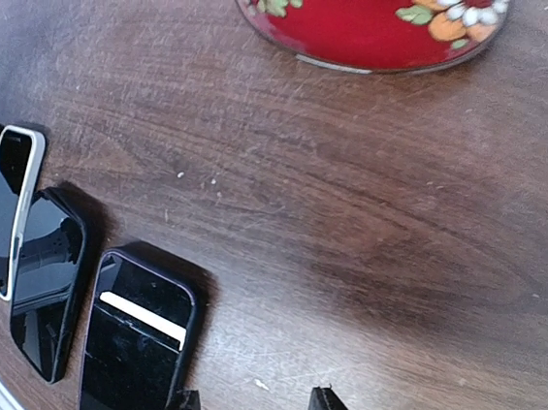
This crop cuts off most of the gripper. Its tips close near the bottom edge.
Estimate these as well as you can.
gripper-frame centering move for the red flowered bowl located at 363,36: Right 0.056 m / up 0.121 m.
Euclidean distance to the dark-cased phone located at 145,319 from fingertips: 0.106 m.
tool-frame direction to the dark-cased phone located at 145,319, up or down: Down.
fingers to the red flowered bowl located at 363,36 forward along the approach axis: 0.105 m.
